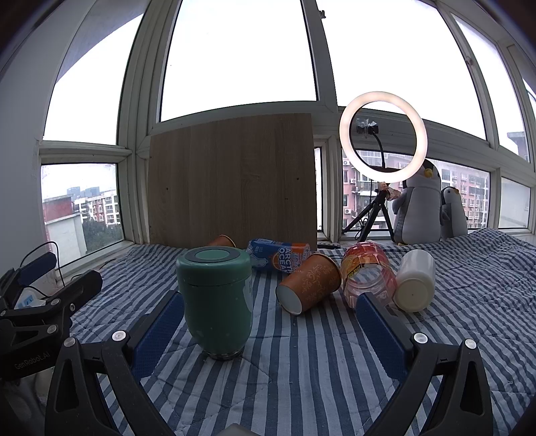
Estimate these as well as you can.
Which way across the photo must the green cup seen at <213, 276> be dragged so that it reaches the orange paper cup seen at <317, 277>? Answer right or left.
right
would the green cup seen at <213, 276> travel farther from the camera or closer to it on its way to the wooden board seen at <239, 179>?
farther
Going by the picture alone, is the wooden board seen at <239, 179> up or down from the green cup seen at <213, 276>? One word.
up
